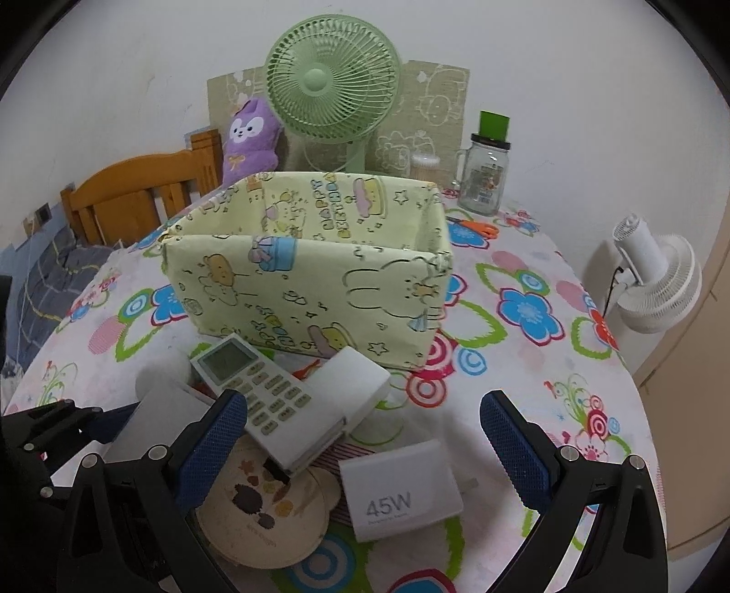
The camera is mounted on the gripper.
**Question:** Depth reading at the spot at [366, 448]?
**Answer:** 15.8 cm

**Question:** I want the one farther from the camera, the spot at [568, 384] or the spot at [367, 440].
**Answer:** The spot at [568, 384]

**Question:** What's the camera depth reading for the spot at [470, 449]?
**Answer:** 15.5 cm

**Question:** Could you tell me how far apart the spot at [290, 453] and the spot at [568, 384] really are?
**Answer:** 22.1 cm

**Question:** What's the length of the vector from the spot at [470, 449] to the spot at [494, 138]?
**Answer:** 44.5 cm

